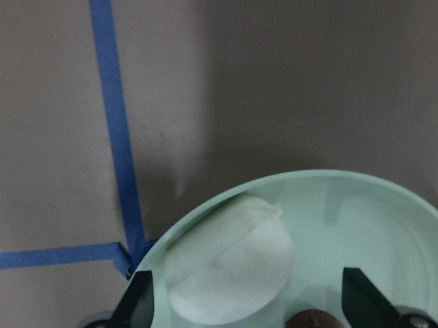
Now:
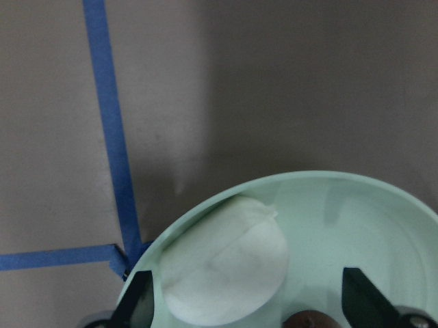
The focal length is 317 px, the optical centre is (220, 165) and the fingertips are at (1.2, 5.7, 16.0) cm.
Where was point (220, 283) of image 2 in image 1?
[225, 282]
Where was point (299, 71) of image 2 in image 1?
[304, 70]
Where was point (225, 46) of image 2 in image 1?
[230, 45]
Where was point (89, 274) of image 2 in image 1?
[92, 272]
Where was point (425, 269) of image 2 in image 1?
[428, 268]
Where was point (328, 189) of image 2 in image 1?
[332, 188]
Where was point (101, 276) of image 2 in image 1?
[105, 275]
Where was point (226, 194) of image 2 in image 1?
[232, 192]
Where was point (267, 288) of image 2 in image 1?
[271, 287]
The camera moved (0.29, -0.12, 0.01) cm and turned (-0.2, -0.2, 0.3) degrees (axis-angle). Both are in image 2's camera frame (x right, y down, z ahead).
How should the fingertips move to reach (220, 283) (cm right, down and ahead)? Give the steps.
Same point in image 1: (225, 282)
Lens distortion: small
Corrected for the turn = (225, 282) rotated by (0.2, 0.2, -0.3) degrees = (227, 281)
Shift in x = 227 - 220 = 7 px, too small to triangulate
Depth ≈ 13.9 cm
Right of the camera = (x - centre x) × depth / focal length = (220 - 220) × 13.9 / 317 = 0.0 cm
Down from the camera = (y - centre y) × depth / focal length = (283 - 165) × 13.9 / 317 = 5.2 cm
Offset = (right, down, depth) - fingertips = (0.0, 5.2, 13.9) - (1.2, 5.7, 16.0) = (-1.2, -0.5, -2.1) cm
Between the fingers? yes
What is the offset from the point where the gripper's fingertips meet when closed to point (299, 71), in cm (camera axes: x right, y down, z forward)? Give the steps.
Same point in image 1: (304, 70)
Lens distortion: small
Corrected for the turn = (304, 70) rotated by (0.2, 0.2, -0.3) degrees = (305, 68)
Shift in x = 305 - 299 = 6 px, too small to triangulate
Depth ≈ 16.1 cm
Right of the camera = (x - centre x) × depth / focal length = (299 - 220) × 16.1 / 317 = 4.0 cm
Down from the camera = (y - centre y) × depth / focal length = (71 - 165) × 16.1 / 317 = -4.8 cm
Offset = (right, down, depth) - fingertips = (4.0, -4.8, 16.1) - (1.2, 5.7, 16.0) = (2.8, -10.5, 0.1) cm
Between the fingers? no
